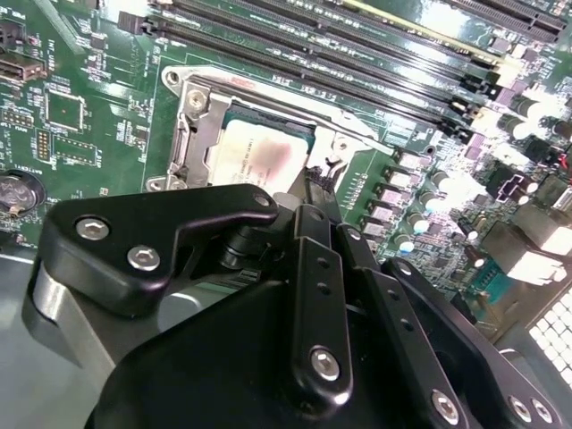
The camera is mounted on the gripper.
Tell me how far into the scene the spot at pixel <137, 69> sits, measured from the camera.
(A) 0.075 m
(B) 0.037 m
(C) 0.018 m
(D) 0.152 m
(D)
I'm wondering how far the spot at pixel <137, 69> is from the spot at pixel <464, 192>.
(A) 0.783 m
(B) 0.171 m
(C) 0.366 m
(B)
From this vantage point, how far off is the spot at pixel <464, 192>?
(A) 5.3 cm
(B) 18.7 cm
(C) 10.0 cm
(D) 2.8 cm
(B)
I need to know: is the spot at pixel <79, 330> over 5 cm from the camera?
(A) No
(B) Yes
(B)
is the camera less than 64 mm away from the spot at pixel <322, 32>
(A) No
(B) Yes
(A)
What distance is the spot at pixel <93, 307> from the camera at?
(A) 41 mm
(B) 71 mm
(B)
